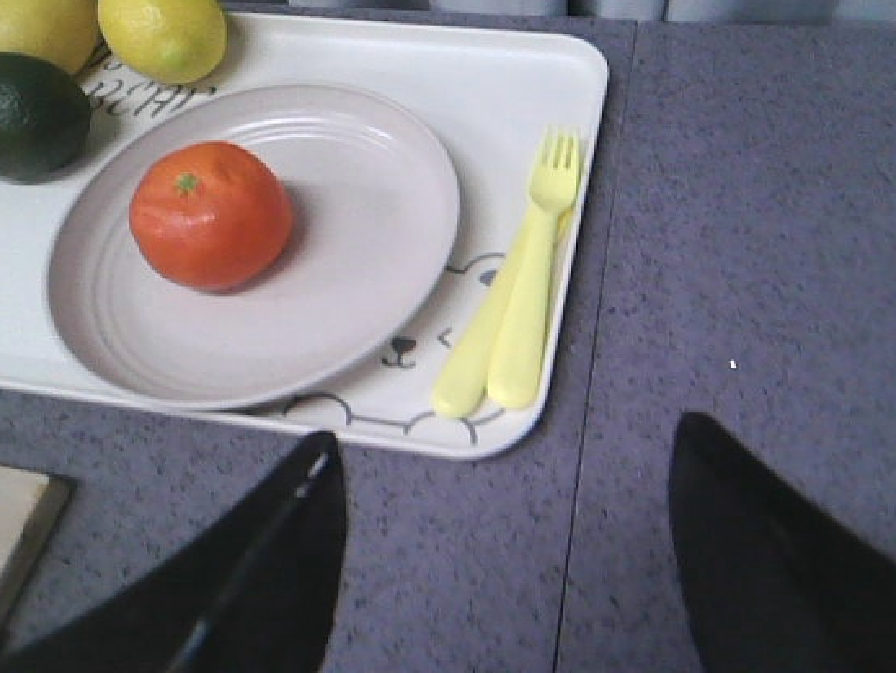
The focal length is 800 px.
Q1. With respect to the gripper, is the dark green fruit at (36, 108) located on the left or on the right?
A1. left

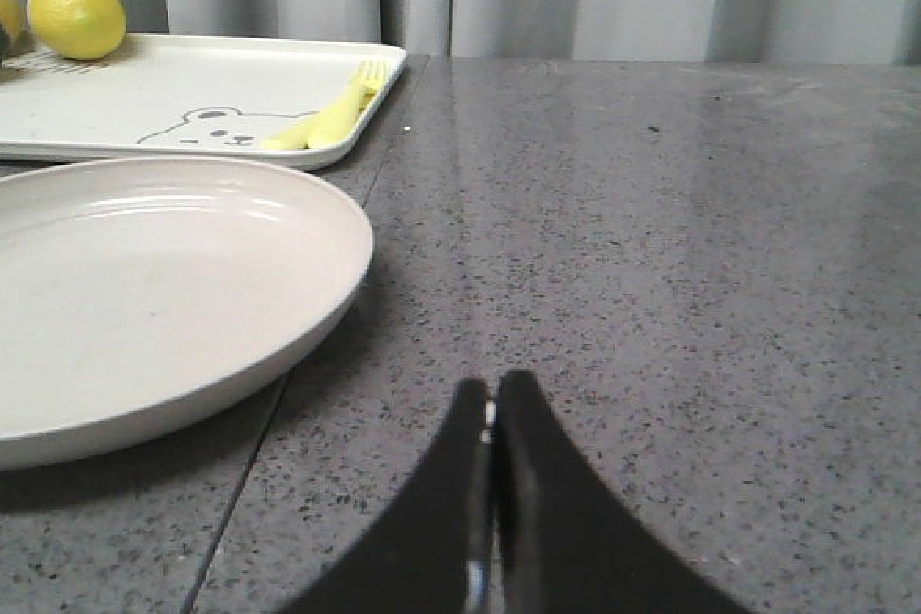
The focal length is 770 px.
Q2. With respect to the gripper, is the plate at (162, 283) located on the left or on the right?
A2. left

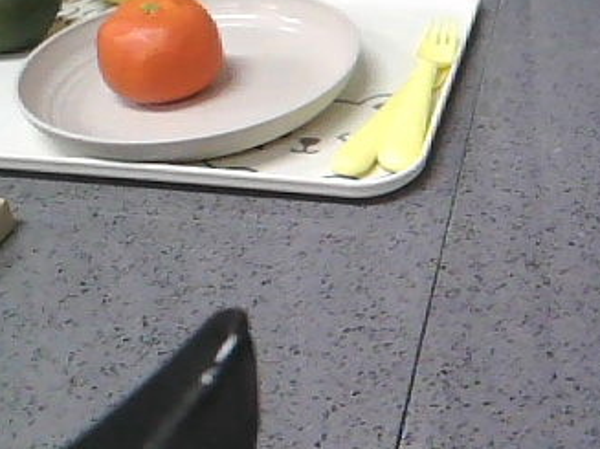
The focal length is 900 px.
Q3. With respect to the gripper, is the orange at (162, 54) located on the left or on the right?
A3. left

